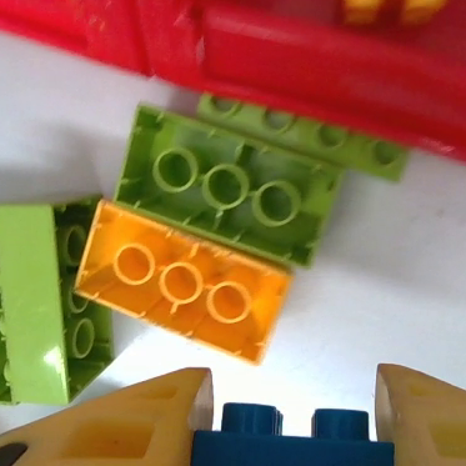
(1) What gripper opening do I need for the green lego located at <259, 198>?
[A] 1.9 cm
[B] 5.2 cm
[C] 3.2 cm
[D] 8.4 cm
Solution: [C] 3.2 cm
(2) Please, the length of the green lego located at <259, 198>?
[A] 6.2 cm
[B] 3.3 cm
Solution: [A] 6.2 cm
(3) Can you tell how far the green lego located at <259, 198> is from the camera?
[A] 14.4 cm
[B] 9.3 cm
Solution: [A] 14.4 cm
